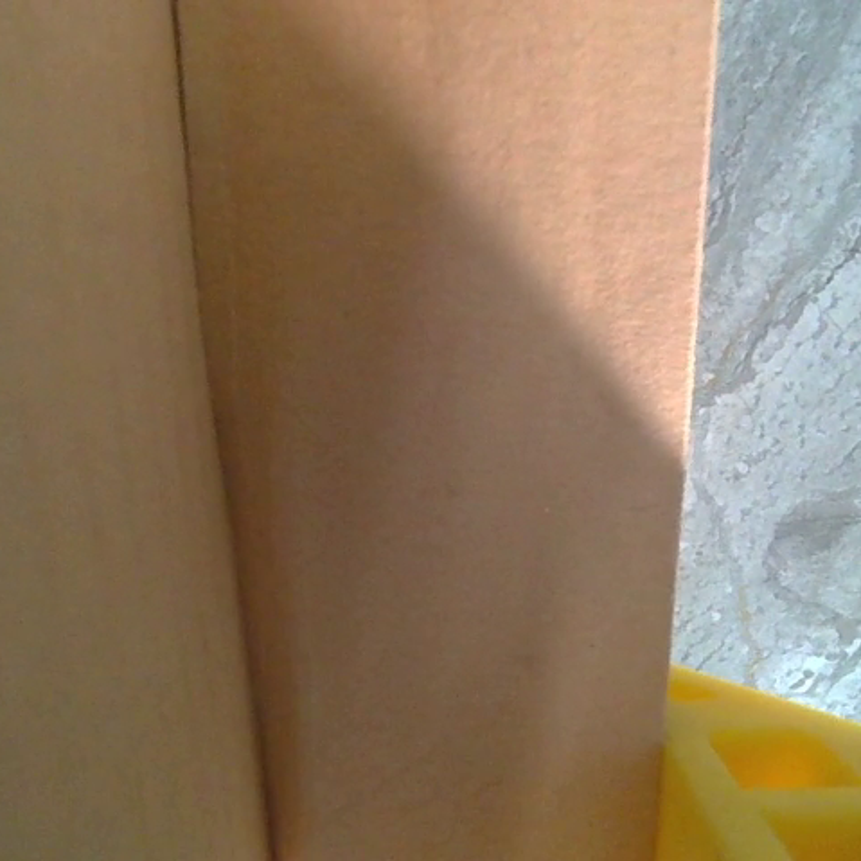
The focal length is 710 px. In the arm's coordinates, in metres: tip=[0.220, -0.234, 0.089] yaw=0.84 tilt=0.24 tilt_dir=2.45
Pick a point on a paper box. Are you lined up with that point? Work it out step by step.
Paper box: pixel (455, 540)
Where the gripper would land: (455, 697)
Error right in the image ≈ 0.000 m
Error up in the image ≈ 0.034 m
Image right, in the arm's axes = (cos(yaw), sin(yaw)) = (cos(0.84), sin(0.84)) = (0.667, 0.745)
Image up, in the arm's axes = (-sin(yaw), cos(yaw)) = (-0.745, 0.667)
Move = error right × image right + error up × image up = 0.000 × (0.667, 0.745) + 0.034 × (-0.745, 0.667) = (-0.025, 0.023) m
New position = tip + move = (0.220, -0.234) + (-0.025, 0.023) = (0.195, -0.211) m
Length of the move = √((-0.025)² + 0.023²) = 0.034 m
Lined up (within 0.02 m)? 0.034 ≥ 0.02, so no
